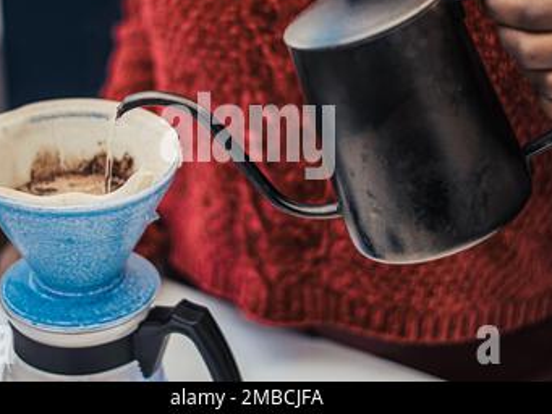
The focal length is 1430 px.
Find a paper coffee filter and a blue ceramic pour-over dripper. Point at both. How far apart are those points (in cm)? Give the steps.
Paper coffee filter: pixel (70, 144), depth ≈ 78.7 cm
Blue ceramic pour-over dripper: pixel (73, 223), depth ≈ 71.8 cm
Gap in the image plane ≈ 4.2 cm
Depth gap = 78.7 − 71.8 = 6.9 cm
Straight-line distance = √(gap in the image plane² + depth gap²) = √(4.2² + 6.9²) = 8.1 cm
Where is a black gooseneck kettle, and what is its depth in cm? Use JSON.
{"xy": [400, 115], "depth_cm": 70.6}
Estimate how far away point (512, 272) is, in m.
0.89
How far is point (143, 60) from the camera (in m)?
0.97
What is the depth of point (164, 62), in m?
0.92
